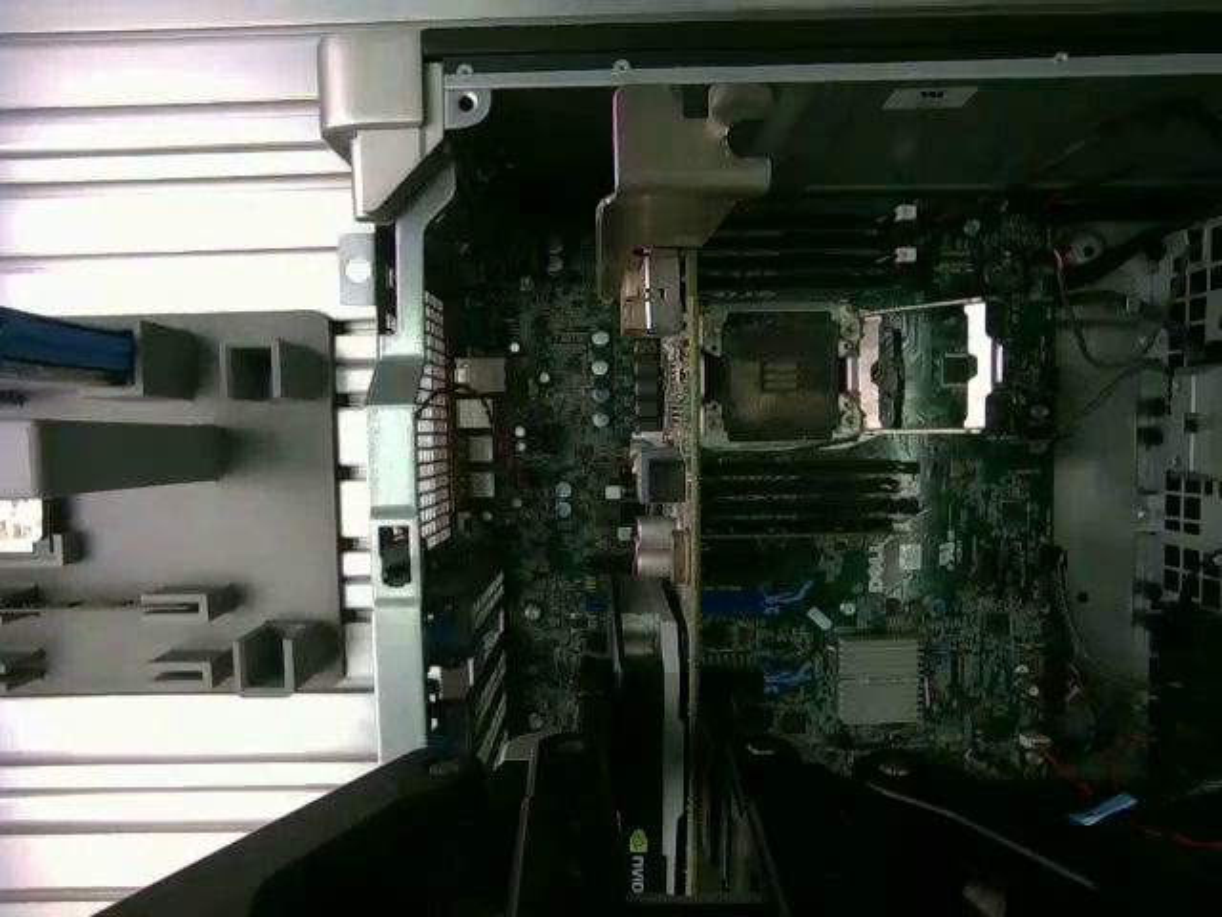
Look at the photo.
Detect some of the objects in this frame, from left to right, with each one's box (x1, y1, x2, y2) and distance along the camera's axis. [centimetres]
blue plastic part: [0, 308, 136, 384], 30.7 cm
green motherboard: [462, 235, 1056, 774], 39.2 cm
blue plastic part: [584, 583, 811, 619], 39.0 cm
blue plastic part: [764, 659, 813, 693], 39.0 cm
silver heatsink: [836, 636, 922, 726], 38.8 cm
blue plastic part: [1069, 793, 1138, 827], 38.0 cm

